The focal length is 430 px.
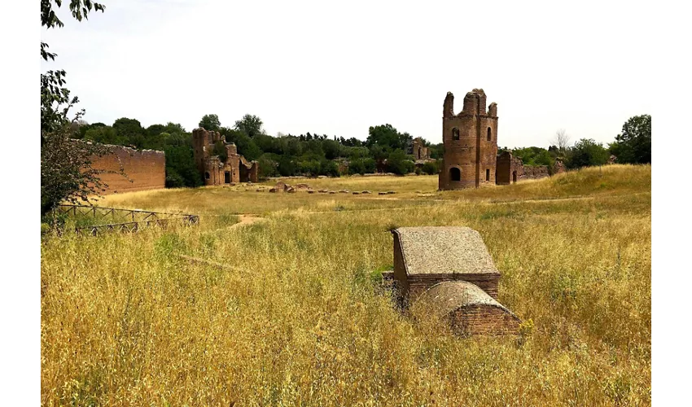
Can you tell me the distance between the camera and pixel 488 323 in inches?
176

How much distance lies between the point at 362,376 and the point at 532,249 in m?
6.16

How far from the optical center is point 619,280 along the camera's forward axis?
608cm

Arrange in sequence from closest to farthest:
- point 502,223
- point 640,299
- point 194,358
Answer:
point 194,358, point 640,299, point 502,223

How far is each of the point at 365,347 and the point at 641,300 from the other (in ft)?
11.9

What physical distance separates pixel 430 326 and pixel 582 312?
226cm

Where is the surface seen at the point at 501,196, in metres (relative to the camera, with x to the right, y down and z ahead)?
(10.74, -0.48, 29.70)

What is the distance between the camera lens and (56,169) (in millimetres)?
8031

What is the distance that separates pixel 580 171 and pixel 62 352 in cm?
3421

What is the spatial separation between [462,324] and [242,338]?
7.35ft

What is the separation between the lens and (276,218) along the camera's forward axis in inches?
637

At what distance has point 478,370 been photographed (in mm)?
3426

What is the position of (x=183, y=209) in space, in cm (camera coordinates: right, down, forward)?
(-811, 30, 2142)

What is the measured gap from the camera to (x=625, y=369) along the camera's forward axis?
11.9 feet

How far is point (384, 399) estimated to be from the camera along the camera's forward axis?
9.53 ft

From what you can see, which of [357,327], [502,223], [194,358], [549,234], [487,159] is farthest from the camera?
[487,159]

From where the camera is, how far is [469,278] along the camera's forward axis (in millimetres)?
5355

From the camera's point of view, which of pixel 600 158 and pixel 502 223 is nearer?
pixel 502 223

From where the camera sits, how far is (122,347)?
304 cm

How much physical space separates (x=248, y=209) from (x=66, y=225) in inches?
597

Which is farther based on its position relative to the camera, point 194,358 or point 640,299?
point 640,299

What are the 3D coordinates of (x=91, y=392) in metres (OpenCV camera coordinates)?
(-1.61, 1.20, 2.72)
